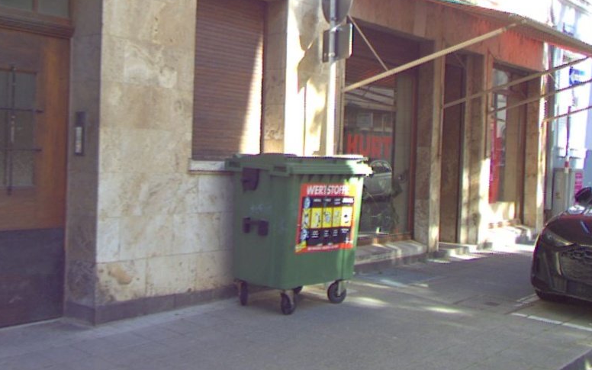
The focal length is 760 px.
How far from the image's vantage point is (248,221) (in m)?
6.67

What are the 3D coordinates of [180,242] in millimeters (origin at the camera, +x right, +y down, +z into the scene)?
(-1004, 486, 6519)

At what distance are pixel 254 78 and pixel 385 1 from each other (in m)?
2.39

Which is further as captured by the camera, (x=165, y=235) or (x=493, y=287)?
(x=493, y=287)

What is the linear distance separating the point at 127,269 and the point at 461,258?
5832 millimetres

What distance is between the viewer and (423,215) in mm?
10673

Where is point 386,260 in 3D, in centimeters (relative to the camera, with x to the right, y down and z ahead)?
(104, 87, 950)

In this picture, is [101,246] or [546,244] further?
[546,244]

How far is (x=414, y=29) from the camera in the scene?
9925 millimetres

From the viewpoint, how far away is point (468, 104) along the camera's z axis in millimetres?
11936

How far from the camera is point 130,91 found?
592 centimetres

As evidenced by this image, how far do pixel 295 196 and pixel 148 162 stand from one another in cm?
127

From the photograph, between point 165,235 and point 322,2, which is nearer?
point 165,235

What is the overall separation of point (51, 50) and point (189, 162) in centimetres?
153

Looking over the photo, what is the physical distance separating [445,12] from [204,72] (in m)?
4.66

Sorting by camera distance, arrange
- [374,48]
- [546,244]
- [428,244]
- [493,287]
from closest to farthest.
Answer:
[546,244]
[493,287]
[374,48]
[428,244]

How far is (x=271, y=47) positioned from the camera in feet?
25.7

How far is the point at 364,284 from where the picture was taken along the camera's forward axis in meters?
8.14

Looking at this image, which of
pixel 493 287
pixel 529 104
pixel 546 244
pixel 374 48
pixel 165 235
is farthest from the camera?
pixel 529 104

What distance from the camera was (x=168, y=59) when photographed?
6.28 metres

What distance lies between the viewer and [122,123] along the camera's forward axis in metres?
5.86

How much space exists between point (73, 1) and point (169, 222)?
1.95m

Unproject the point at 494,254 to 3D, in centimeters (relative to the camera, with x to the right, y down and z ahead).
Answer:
(270, 92, 1130)
